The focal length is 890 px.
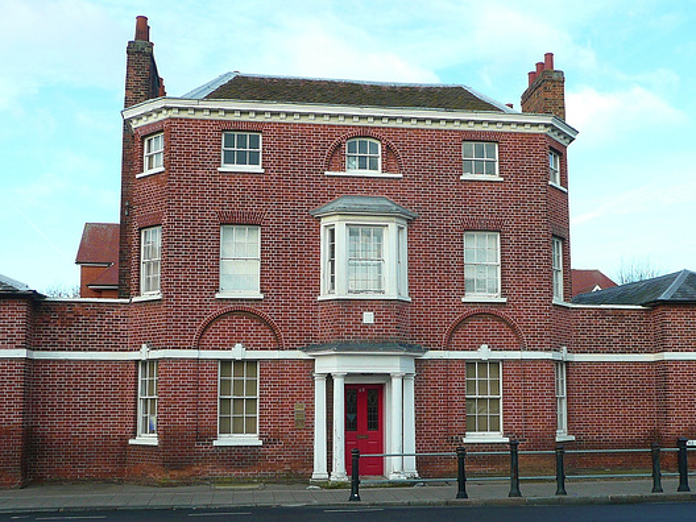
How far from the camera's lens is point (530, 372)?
22861 millimetres

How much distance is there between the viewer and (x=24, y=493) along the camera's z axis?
20.0 m

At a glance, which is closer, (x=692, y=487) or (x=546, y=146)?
(x=692, y=487)

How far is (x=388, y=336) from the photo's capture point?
2170 cm

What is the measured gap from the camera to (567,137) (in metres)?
25.1

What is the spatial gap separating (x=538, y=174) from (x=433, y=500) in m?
9.71

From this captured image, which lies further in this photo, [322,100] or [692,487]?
[322,100]

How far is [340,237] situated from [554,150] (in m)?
6.99

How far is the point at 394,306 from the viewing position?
2189 centimetres

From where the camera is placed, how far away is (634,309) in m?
24.3

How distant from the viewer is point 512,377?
2287 centimetres

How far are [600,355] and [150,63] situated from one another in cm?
1495

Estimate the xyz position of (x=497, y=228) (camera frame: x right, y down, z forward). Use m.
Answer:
(3.91, -0.84, 23.24)

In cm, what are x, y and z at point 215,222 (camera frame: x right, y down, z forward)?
(-329, -97, 2228)

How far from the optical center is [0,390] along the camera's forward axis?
21.1 metres

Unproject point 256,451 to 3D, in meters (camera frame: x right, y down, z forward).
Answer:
(-2.21, 4.60, 21.60)

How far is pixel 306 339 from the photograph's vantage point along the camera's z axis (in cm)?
2226

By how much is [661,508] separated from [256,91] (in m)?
14.3

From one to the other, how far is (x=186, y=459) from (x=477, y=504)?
7.31m

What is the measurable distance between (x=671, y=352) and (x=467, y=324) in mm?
5621
